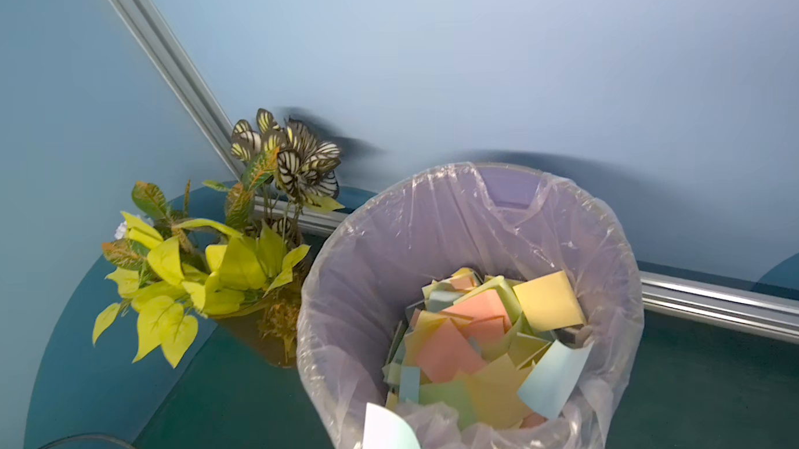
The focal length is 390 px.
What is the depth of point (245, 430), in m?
0.578
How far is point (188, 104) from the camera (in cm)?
57.1
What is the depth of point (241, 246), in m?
0.457
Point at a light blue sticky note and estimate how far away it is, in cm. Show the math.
Pixel: (553, 376)
Endpoints: (533, 410), (571, 348)
Size in the image = √((571 - 533)² + (410 - 348)²) = 73 px
True size ≈ 5.1 cm
Distance = focal length × true size / size in the image = 390 × 5.1 / 73 = 27.2 cm
